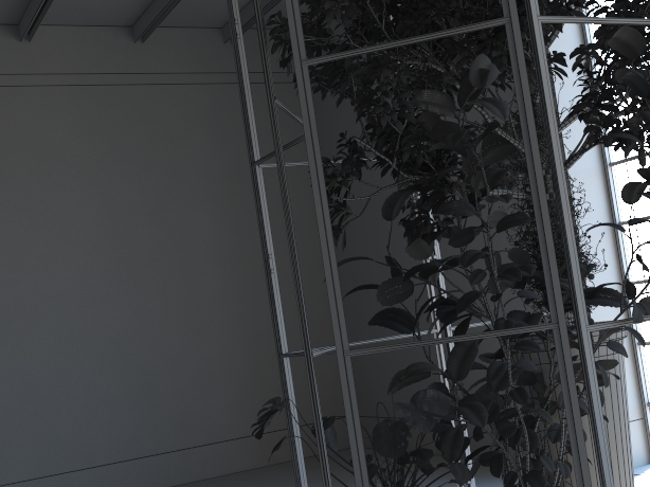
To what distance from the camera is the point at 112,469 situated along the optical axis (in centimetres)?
824

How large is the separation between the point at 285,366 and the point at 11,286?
144 inches

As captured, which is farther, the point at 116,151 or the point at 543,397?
the point at 116,151

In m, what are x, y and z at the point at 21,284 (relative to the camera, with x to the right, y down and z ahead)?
(-2.65, 0.36, 8.11)

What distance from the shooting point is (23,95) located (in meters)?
8.36

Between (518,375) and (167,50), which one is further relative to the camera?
(167,50)

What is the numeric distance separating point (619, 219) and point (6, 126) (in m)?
5.20

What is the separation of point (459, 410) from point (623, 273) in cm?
368

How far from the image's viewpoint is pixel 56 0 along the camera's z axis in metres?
8.02

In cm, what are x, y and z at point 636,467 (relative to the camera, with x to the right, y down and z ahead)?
(214, 154, 645)

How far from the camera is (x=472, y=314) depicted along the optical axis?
4.18m

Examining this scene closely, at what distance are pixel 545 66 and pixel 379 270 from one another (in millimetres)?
5421

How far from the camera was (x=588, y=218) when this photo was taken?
657 centimetres

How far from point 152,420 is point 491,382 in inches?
201

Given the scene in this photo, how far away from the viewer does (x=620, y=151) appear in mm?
6601

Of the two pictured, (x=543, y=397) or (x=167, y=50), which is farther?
(x=167, y=50)

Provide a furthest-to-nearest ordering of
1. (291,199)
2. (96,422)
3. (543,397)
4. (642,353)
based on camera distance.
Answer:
(291,199)
(96,422)
(642,353)
(543,397)

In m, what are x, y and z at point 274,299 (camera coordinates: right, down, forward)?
(-0.29, 0.32, 5.37)

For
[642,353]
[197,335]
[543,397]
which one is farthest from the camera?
[197,335]

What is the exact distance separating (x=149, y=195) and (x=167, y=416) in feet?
6.79

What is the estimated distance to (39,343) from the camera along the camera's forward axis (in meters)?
8.11

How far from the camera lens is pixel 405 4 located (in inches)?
165

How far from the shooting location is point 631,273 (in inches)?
260
